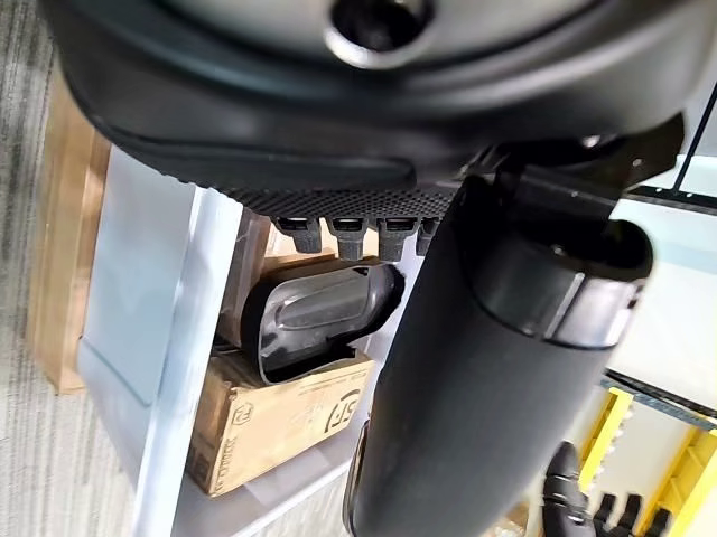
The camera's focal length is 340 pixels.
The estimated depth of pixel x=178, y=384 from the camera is 24.9 cm.
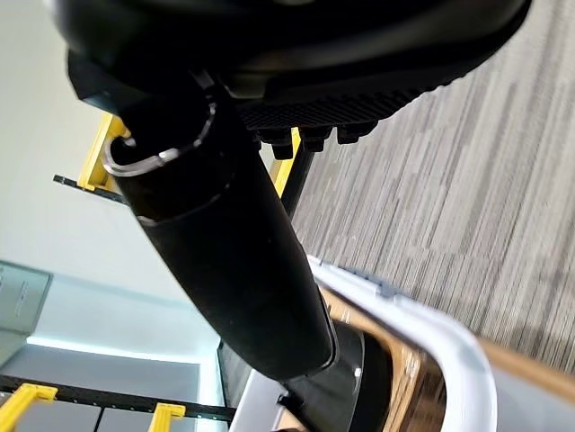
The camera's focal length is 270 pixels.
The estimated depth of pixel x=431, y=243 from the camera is 84.6 cm.
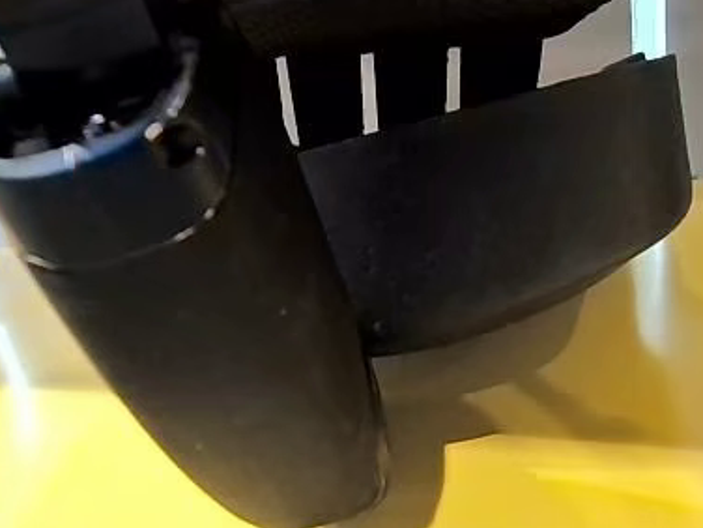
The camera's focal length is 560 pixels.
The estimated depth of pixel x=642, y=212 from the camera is 11.1 cm.
